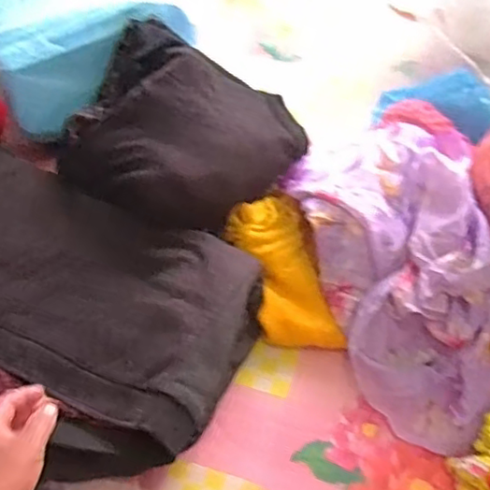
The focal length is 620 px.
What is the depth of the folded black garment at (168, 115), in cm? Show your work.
Opposite edges: (120, 41), (305, 154)
Real span ≈ 26.9 cm
Span in pixels = √((305 − 120)² + (154 − 41)²) = 217 px
Depth = focal length × real span / span in pixels = 620 × 26.9 / 217 = 76.9 cm
